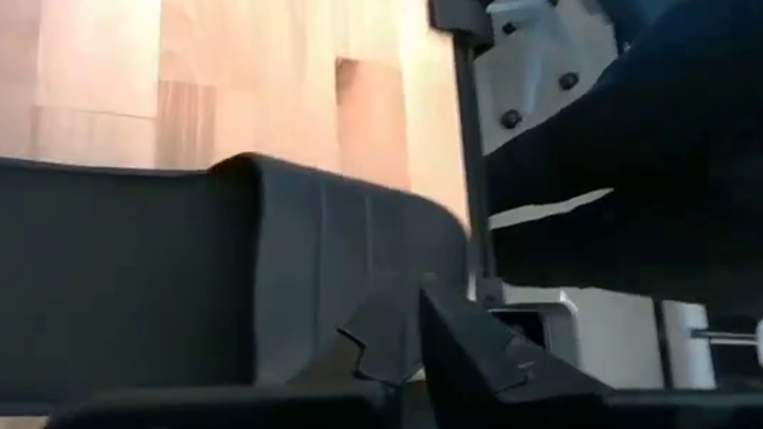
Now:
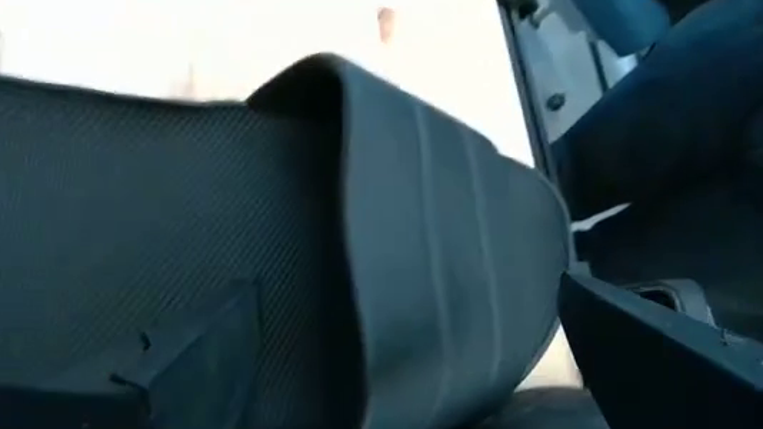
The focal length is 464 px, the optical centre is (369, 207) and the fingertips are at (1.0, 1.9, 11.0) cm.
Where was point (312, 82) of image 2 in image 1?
[241, 169]
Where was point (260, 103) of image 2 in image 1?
[215, 174]
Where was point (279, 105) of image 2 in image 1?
[226, 177]
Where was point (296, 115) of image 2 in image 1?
[243, 184]
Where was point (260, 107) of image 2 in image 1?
[215, 176]
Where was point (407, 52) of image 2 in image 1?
[360, 99]
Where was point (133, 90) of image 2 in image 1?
[128, 164]
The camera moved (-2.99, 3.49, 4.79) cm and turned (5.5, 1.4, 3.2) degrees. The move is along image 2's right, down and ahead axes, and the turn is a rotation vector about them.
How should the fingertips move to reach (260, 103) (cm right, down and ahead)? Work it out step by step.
Match in image 1: (215, 174)
Lens distortion: small
Without the rotation = (215, 174) rotated by (-5.5, -1.4, -3.2) degrees = (202, 228)
Disparity in y = 228 − 103 = 125 px
Pixels from centre = 228 − 207 = 21 px
Depth = (focal length × move down − pixels from centre × move ahead) / disparity = (464 × 3.49 − 21 × 4.79) / 125 = (1619.36 − 100.59) / 125 = 1518.77 / 125 = 12.2 cm
Right of the camera = (x − centre x) × depth / focal length = (260 − 369) × 12.2 / 464 = -2.9 cm
Down from the camera = (y − centre y) × depth / focal length = (103 − 207) × 12.2 / 464 = -2.7 cm
From the fingertips = (right, down, depth) − fingertips = (-2.9, -2.7, 12.2) − (1.0, 1.9, 11.0) = (-3.9, -4.6, 1.2) cm
Would closing now pinch that exact spot? no
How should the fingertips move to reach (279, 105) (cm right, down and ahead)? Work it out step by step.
Match in image 1: (226, 177)
Lens distortion: small
Without the rotation = (226, 177) rotated by (-5.5, -1.4, -3.2) degrees = (213, 230)
Disparity in y = 230 − 105 = 125 px
Pixels from centre = 230 − 207 = 23 px
Depth = (focal length × move down − pixels from centre × move ahead) / disparity = (464 × 3.49 − 23 × 4.79) / 125 = (1619.36 − 110.17) / 125 = 1509.19 / 125 = 12.1 cm
Right of the camera = (x − centre x) × depth / focal length = (279 − 369) × 12.1 / 464 = -2.3 cm
Down from the camera = (y − centre y) × depth / focal length = (105 − 207) × 12.1 / 464 = -2.7 cm
From the fingertips = (right, down, depth) − fingertips = (-2.3, -2.7, 12.1) − (1.0, 1.9, 11.0) = (-3.3, -4.6, 1.1) cm
Would closing now pinch that exact spot? no
